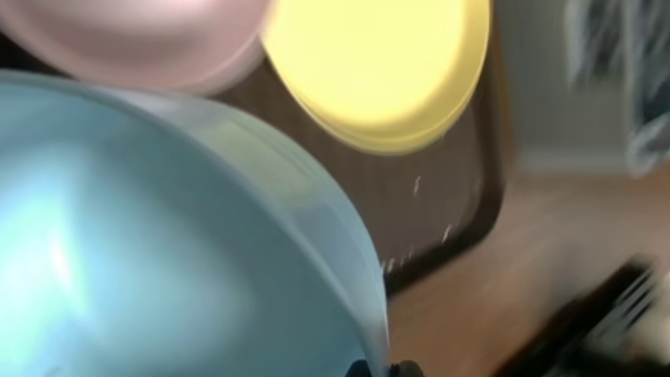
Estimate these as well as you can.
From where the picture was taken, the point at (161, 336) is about 0.142m away.
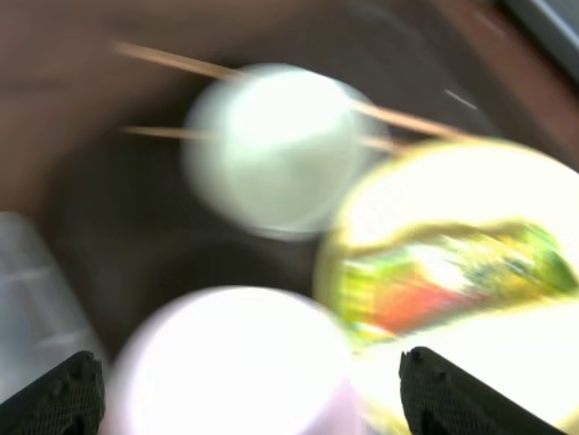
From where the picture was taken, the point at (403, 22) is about 0.305m away.
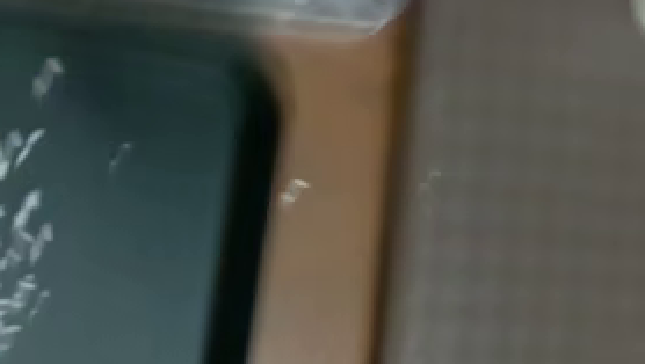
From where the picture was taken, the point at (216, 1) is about 0.288m away.
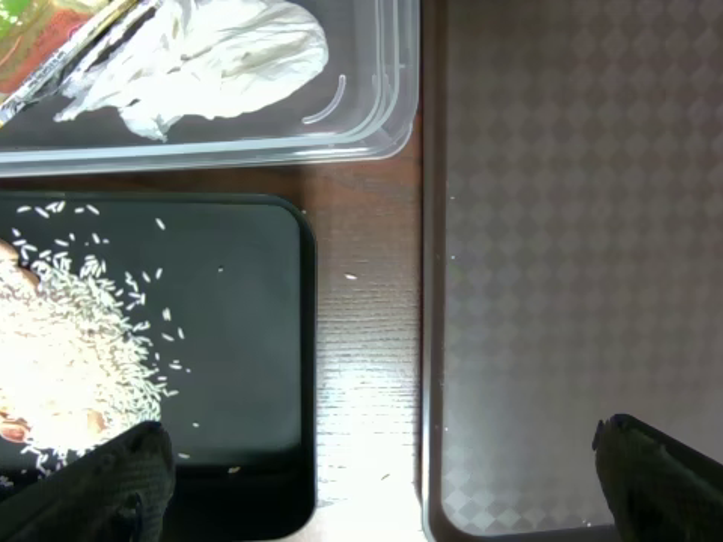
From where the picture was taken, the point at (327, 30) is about 0.239m away.
